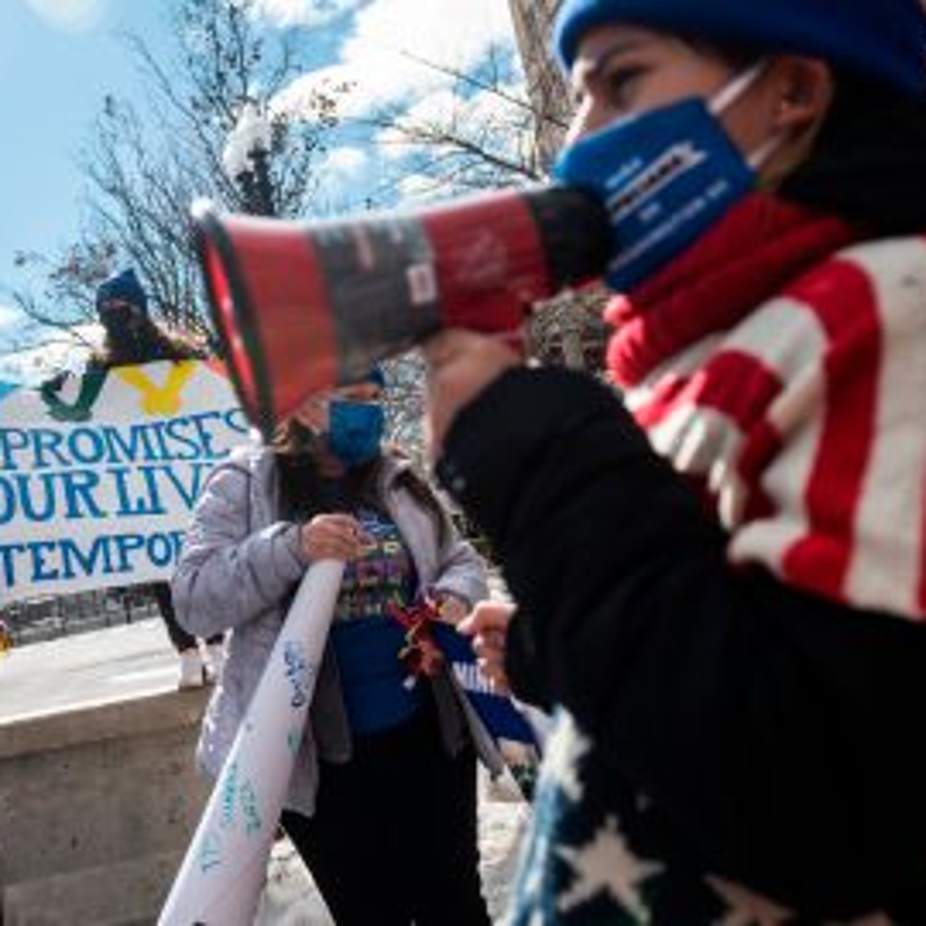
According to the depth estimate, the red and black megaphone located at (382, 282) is 1.029 m from the camera.
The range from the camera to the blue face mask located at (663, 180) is 1.052 m.
